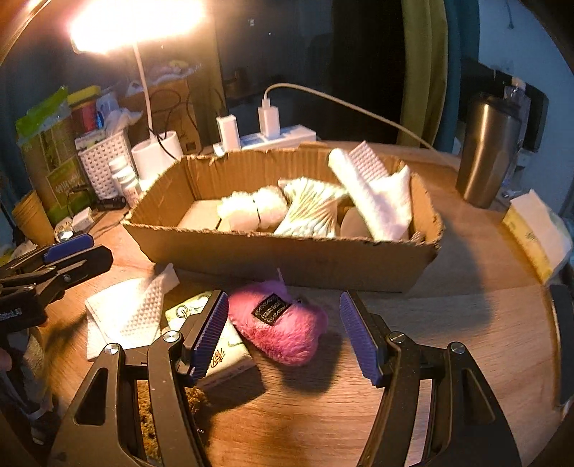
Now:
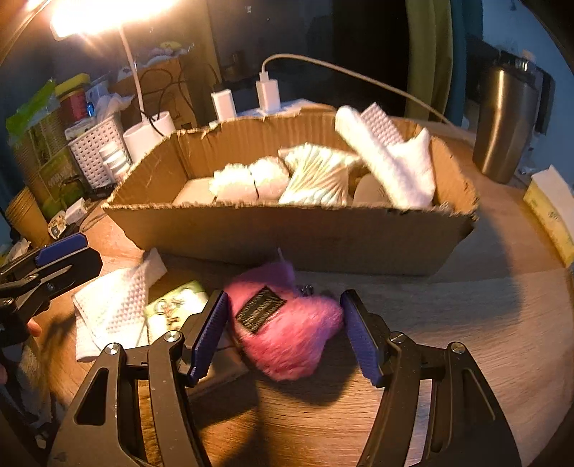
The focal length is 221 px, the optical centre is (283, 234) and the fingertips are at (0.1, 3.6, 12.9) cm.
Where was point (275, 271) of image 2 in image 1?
[274, 285]
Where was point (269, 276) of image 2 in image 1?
[270, 290]
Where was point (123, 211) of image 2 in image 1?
[144, 230]
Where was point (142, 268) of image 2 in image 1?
[158, 279]
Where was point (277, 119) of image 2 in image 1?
[278, 152]
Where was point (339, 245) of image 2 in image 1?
[327, 267]
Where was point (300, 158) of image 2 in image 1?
[297, 189]
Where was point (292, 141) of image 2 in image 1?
[290, 173]
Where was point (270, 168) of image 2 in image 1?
[270, 197]
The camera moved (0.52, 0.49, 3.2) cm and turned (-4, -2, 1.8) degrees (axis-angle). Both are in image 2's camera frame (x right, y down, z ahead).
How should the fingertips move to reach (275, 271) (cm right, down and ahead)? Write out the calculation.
In image 1: (274, 285)
Lens distortion: small
With the camera's turn undone = (274, 285) rotated by (4, 2, -1.8) degrees = (283, 269)
Disparity in x = 283 - 275 = 8 px, too small to triangulate
Depth ≈ 12.6 cm
Right of the camera = (x - centre x) × depth / focal length = (275 - 283) × 12.6 / 221 = -0.5 cm
Down from the camera = (y - centre y) × depth / focal length = (271 - 234) × 12.6 / 221 = 2.1 cm
Offset = (right, down, depth) - fingertips = (-0.5, 2.1, 12.6) - (0.1, 3.6, 12.9) = (-0.6, -1.5, -0.3) cm
Would the fingertips close on that exact spot? maybe
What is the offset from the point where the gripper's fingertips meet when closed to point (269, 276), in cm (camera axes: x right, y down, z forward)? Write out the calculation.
In image 1: (270, 290)
Lens distortion: small
With the camera's turn undone = (270, 290) rotated by (4, 2, -1.8) degrees = (279, 274)
Disparity in x = 279 - 269 = 10 px
Pixels from centre = 279 - 283 = -4 px
Depth = (focal length × move right - pixels from centre × move ahead) / disparity = (221 × 0.52 - (-4) × 3.2) / 10 = (114.92 - (-12.8)) / 10 = 127.72 / 10 = 12.8 cm
Right of the camera = (x - centre x) × depth / focal length = (269 - 283) × 12.8 / 221 = -0.8 cm
Down from the camera = (y - centre y) × depth / focal length = (276 - 234) × 12.8 / 221 = 2.4 cm
Offset = (right, down, depth) - fingertips = (-0.8, 2.4, 12.8) - (0.1, 3.6, 12.9) = (-0.9, -1.2, -0.1) cm
Would the fingertips close on that exact spot? maybe
